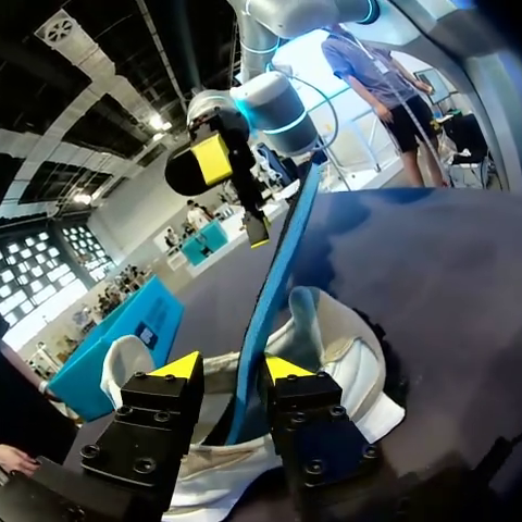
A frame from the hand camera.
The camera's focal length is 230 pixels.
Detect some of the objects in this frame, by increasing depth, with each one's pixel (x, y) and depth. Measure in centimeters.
teal box: [152, 314]; 53.5 cm
teal box: [212, 236]; 151.9 cm

